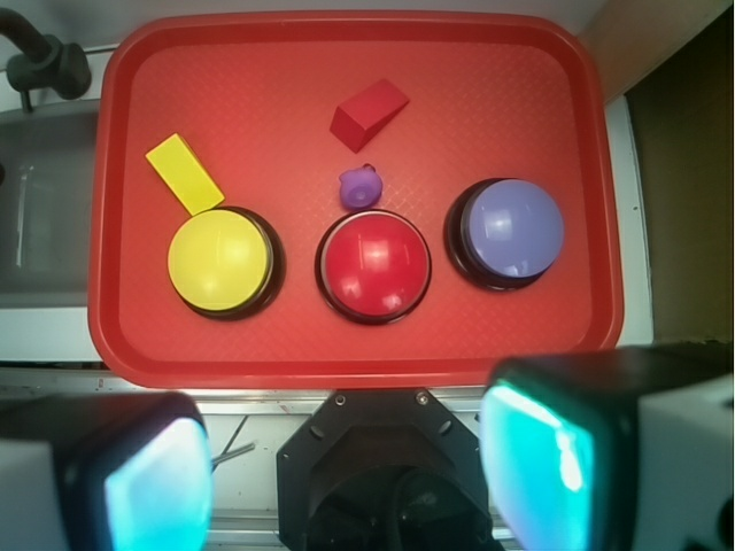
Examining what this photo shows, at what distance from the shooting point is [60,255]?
0.977 feet

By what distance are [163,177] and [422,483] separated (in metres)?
0.269

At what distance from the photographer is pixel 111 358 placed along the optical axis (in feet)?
0.892

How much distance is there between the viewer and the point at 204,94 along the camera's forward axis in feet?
1.004

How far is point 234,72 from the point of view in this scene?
1.012 ft

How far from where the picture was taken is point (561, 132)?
12.17 inches

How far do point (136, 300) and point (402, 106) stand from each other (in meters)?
0.260

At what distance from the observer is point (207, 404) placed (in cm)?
28.5

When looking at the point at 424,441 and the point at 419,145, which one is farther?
the point at 419,145

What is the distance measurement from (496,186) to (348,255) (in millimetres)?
117

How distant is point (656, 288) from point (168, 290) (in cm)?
40.0

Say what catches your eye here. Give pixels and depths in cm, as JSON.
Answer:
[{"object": "red tray", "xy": [126, 333], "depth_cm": 28.7}, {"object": "purple button", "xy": [508, 232], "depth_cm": 26.4}, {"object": "red button", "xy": [373, 266], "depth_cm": 26.1}]

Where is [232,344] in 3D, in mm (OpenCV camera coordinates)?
(-89, 49, 287)

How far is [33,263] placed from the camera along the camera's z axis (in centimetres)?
29.7

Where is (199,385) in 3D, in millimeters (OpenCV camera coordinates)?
(-110, 76, 274)

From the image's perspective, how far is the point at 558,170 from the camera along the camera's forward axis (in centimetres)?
30.5

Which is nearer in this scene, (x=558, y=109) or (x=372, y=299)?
(x=372, y=299)
